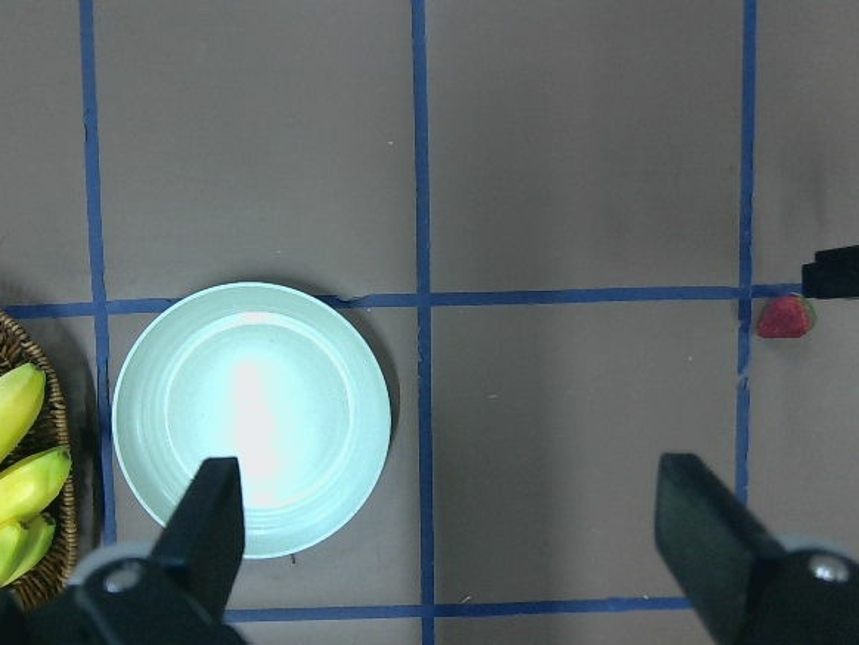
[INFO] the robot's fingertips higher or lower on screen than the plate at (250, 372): lower
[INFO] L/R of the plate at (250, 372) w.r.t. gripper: left
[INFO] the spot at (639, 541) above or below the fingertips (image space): below
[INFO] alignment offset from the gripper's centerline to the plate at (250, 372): left: 12.9 cm; down: 8.3 cm
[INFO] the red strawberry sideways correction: right: 25.7 cm
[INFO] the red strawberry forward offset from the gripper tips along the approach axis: 33.3 cm
